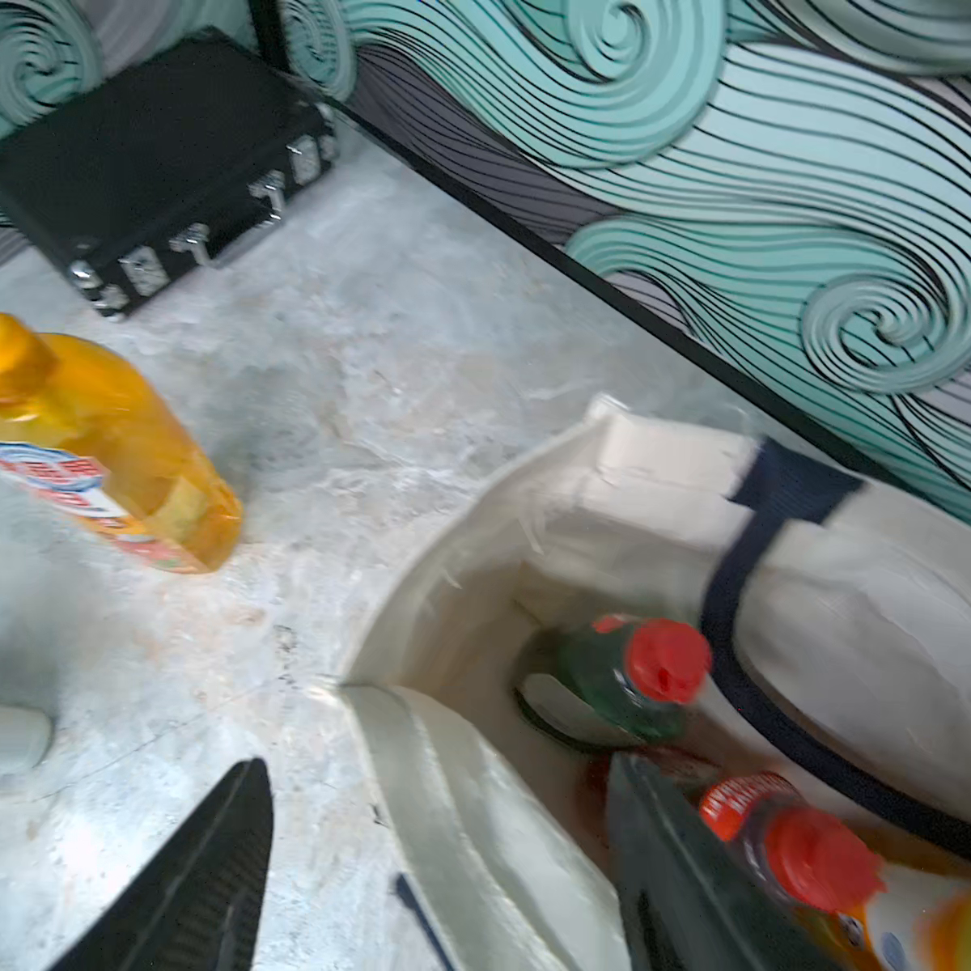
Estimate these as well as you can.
Q: Give the pixel coordinates of the black hard case. Write 'none' for anything that's not in the picture.
A: (157,159)
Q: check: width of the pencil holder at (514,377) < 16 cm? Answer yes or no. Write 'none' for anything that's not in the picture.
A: none
